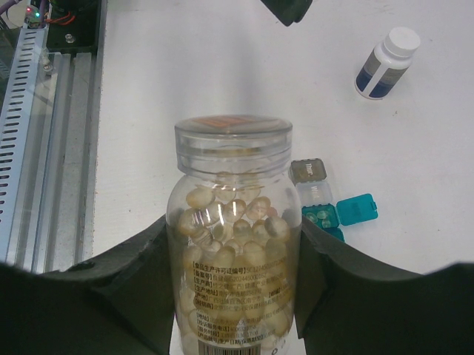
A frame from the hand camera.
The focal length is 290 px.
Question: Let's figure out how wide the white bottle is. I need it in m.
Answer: 0.049 m

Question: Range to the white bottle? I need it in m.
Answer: 0.354 m

